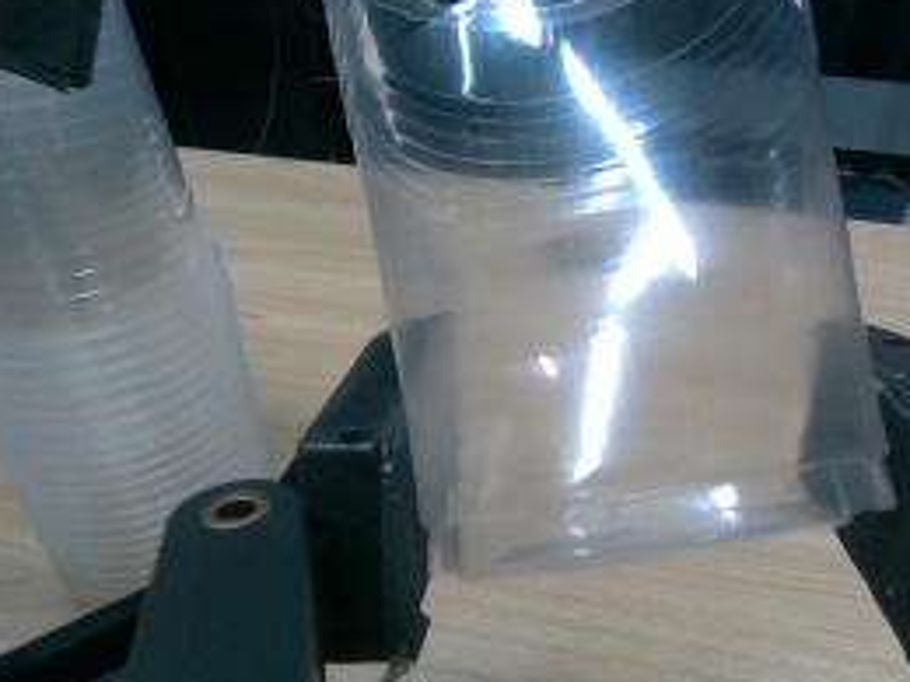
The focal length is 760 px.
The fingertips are 12.3 cm off the table.
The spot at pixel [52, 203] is 12.2 cm above the table.
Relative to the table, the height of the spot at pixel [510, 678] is 0.0 cm.
